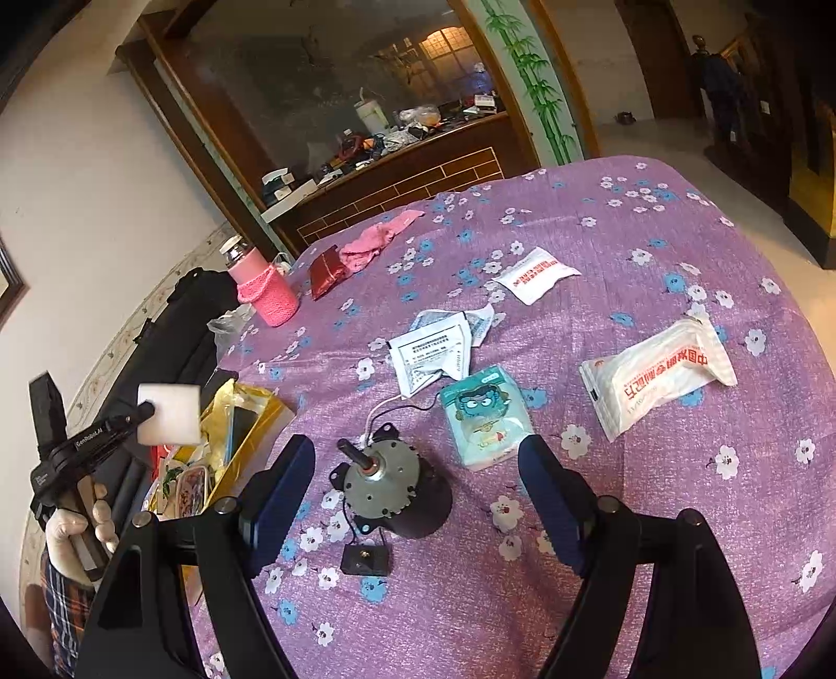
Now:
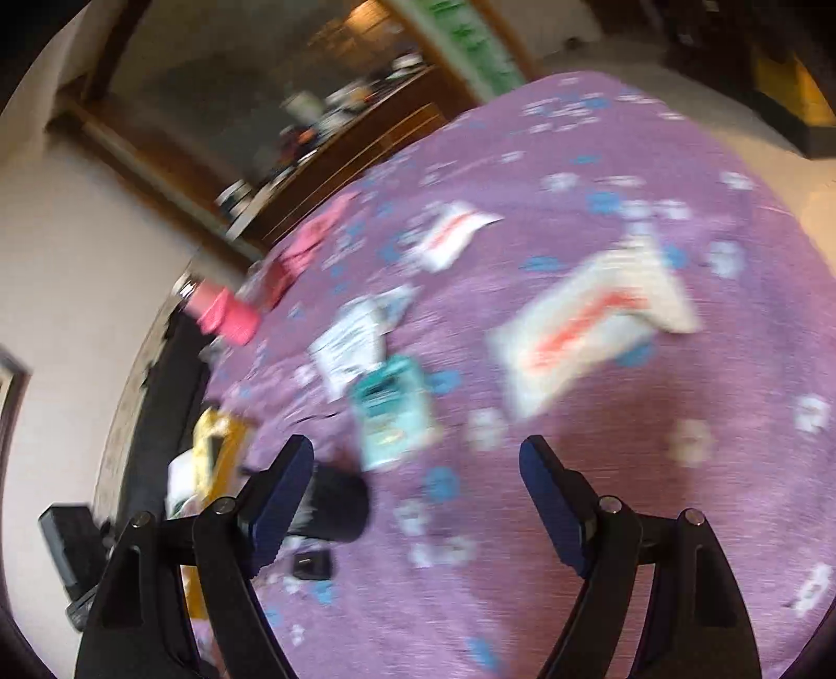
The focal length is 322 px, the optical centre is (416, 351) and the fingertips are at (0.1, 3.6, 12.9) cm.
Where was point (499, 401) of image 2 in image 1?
[586, 420]
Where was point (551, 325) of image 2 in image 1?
[638, 365]
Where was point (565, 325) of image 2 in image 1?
[649, 367]
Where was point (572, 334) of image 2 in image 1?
[653, 375]
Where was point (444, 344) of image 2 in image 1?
[534, 367]
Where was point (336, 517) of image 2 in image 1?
[413, 510]
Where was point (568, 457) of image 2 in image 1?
[645, 468]
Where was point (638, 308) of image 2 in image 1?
[703, 363]
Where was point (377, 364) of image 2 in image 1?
[463, 372]
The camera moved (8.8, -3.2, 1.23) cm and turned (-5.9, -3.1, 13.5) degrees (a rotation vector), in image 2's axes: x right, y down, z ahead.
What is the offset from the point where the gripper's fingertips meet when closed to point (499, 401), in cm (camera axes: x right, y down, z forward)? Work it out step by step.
Same point in image 1: (586, 420)
Lens distortion: too large to triangulate
Depth by eye ~ 18.4 cm
Right of the camera ~ 4.9 cm
Down from the camera ~ 3.0 cm
From the fingertips = (right, down, depth) - fingertips = (4.9, 3.0, 18.4) - (0.1, 3.6, 12.9) = (4.8, -0.6, 5.5) cm
Is that point where the fingertips would close? no
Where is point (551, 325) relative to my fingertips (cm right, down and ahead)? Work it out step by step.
Same point in image 1: (638, 365)
Lens distortion: too large to triangulate
Depth by eye ~ 15.4 cm
Right of the camera ~ 6.9 cm
Down from the camera ~ -1.3 cm
From the fingertips = (right, down, depth) - fingertips = (6.9, -1.3, 15.4) - (0.1, 3.6, 12.9) = (6.8, -4.9, 2.5) cm
Is that point where the fingertips would close? no
